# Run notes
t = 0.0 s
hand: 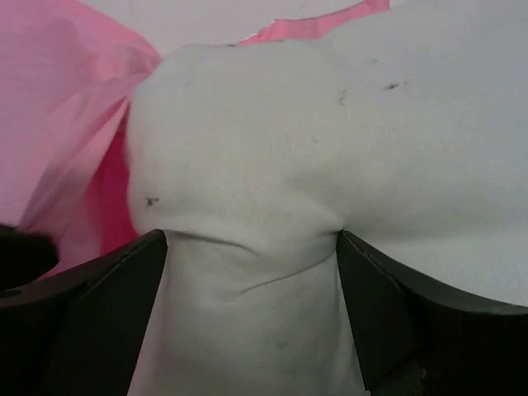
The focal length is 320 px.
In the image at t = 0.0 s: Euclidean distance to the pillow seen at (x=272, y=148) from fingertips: 4.3 cm
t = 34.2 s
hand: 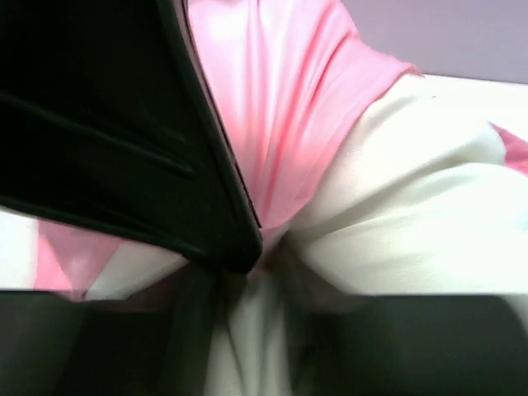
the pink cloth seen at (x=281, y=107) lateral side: right
